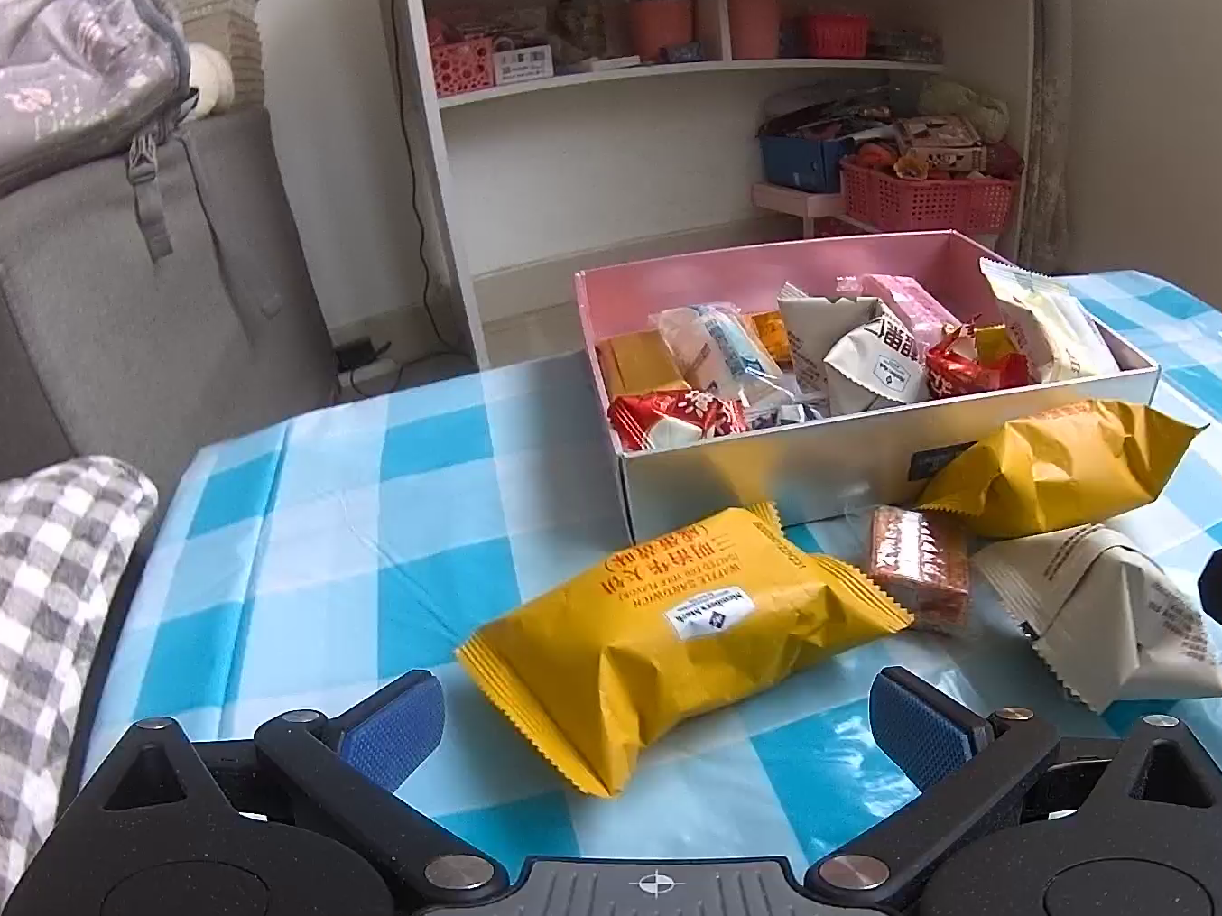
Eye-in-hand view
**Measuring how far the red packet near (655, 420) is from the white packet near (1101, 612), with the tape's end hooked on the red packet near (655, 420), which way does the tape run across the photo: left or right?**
right

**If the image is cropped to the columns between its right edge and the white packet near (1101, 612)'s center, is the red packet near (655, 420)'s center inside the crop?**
no

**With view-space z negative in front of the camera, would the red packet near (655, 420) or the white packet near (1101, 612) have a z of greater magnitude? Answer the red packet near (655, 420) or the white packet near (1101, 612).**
the red packet

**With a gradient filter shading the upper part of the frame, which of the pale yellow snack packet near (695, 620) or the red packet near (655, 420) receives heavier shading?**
the red packet

